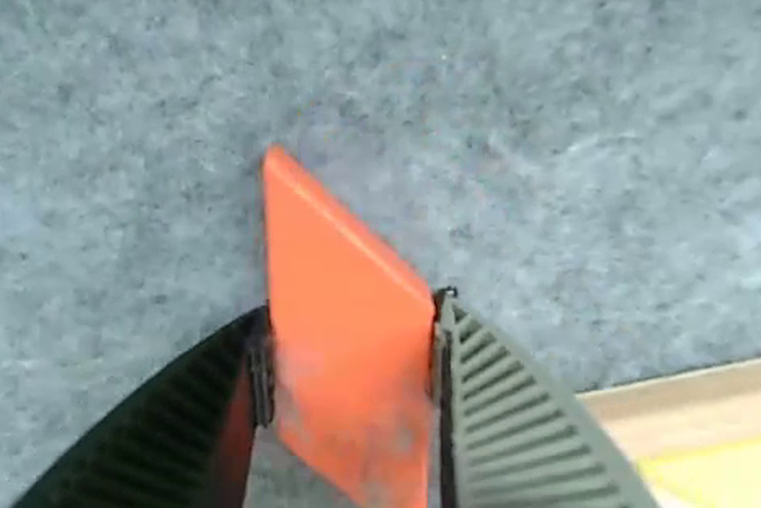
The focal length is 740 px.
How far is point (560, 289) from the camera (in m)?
0.122
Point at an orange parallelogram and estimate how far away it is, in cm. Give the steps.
Position in the image: (350, 311)
Opposite edges: (276, 351), (429, 344)
Apparent size = √((429 - 276)² + (351 - 344)²) = 153 px
Actual size ≈ 2.5 cm
Depth = focal length · actual size / apparent size = 740 · 2.5 / 153 = 12.1 cm
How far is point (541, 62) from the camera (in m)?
0.107
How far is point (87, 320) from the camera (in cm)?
12.5
